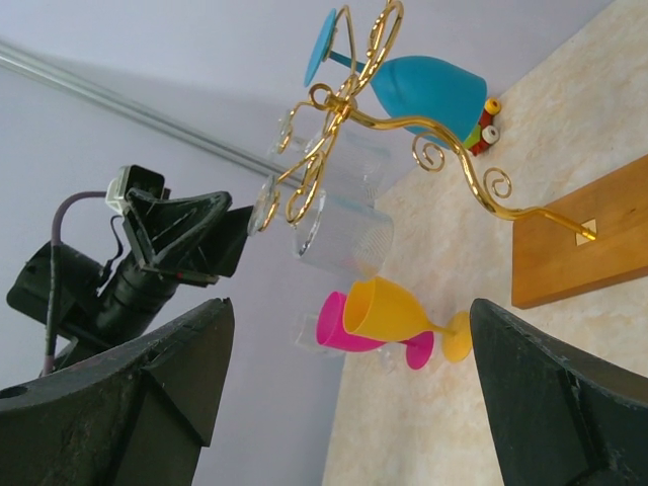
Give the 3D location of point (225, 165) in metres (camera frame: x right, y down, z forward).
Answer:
(-0.229, -0.181, 1.050)

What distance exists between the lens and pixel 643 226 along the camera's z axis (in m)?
0.387

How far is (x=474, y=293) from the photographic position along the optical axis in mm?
619

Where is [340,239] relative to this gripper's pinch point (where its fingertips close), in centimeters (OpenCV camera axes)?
(0.7, -2.4, 22.7)

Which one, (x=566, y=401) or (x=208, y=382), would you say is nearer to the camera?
(x=566, y=401)

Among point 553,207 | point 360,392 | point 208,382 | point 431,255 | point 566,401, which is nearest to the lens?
point 566,401

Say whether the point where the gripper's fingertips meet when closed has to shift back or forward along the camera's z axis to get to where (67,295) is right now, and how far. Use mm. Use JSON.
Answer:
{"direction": "forward", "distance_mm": 264}

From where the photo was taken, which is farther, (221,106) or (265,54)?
(221,106)

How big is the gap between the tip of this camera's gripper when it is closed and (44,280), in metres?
0.367

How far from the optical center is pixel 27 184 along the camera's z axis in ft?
2.865

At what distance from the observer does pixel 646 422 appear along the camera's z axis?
0.055 metres

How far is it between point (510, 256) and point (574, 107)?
0.714 feet

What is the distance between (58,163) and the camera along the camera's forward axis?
2.976 ft

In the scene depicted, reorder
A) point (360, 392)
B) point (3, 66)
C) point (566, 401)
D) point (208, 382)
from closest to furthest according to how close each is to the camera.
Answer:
1. point (566, 401)
2. point (208, 382)
3. point (360, 392)
4. point (3, 66)

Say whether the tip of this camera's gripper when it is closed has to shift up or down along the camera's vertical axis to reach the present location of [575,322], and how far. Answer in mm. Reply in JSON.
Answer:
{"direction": "down", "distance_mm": 63}

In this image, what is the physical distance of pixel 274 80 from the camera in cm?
84.6

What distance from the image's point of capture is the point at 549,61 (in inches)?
25.54

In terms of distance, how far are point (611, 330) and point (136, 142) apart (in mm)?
948

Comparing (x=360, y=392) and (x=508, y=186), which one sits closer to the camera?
(x=508, y=186)

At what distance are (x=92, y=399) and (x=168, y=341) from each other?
3.1cm

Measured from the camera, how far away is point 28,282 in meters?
0.411

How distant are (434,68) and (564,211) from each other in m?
0.227

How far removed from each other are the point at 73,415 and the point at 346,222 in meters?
0.319

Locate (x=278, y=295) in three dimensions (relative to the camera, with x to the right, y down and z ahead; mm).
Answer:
(-99, 118, 1000)

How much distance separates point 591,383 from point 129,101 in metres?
1.066

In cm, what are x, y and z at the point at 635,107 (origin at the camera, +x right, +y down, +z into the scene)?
(35.4, -15.4, 46.8)

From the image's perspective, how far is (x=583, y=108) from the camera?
0.544 metres
